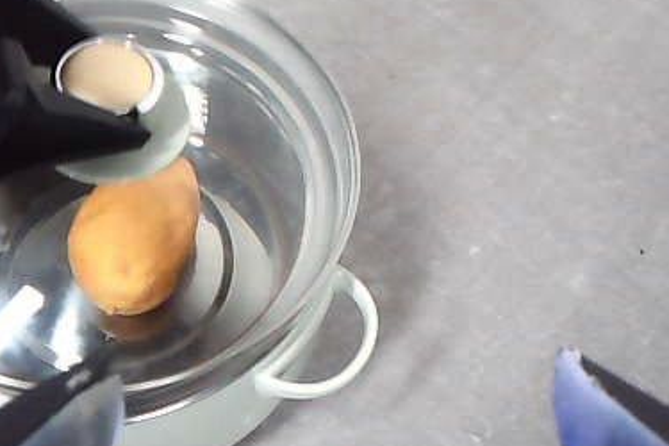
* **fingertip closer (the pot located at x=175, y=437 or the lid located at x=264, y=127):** The pot.
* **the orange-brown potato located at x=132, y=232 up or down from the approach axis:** Down.
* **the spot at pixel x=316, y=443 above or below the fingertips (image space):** Below.
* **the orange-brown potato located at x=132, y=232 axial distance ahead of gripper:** 10.5 inches.
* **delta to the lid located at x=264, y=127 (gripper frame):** Left by 1.6 inches; down by 1.6 inches; forward by 12.1 inches.
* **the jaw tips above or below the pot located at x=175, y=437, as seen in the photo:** Above.
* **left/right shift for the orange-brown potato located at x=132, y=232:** Left by 4.2 inches.
